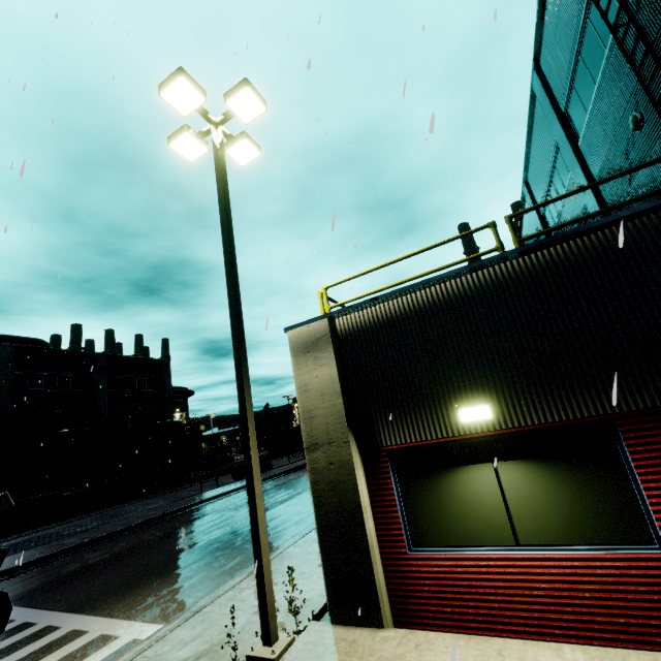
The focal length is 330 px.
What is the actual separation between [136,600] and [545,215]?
24.2 metres

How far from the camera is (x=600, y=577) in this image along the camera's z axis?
159 inches

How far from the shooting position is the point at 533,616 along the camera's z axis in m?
4.26

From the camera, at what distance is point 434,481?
17.0 ft

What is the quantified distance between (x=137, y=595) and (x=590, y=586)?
9.86 m

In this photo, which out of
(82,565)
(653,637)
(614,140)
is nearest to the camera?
(653,637)

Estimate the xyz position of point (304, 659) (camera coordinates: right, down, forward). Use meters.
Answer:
(-0.36, 4.49, 4.52)

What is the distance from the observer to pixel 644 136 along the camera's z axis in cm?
816

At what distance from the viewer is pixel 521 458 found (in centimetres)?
470

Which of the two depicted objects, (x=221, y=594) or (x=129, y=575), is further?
(x=129, y=575)

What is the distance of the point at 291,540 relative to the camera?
9508 millimetres

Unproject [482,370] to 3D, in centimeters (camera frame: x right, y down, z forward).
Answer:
(230, 60, 500)

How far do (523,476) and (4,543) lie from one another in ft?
90.2

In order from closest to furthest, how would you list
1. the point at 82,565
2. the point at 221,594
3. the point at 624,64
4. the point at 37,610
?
the point at 221,594, the point at 624,64, the point at 37,610, the point at 82,565

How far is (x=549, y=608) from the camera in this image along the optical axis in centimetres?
420

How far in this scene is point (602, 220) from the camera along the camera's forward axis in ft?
14.4

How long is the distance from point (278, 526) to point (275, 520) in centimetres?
109

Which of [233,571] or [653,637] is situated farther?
[233,571]

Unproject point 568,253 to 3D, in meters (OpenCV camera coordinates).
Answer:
(3.41, -1.10, 4.74)

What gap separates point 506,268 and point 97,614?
37.7 ft

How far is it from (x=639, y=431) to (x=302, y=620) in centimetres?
574

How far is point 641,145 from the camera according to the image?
27.5ft

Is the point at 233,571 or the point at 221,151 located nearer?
the point at 221,151
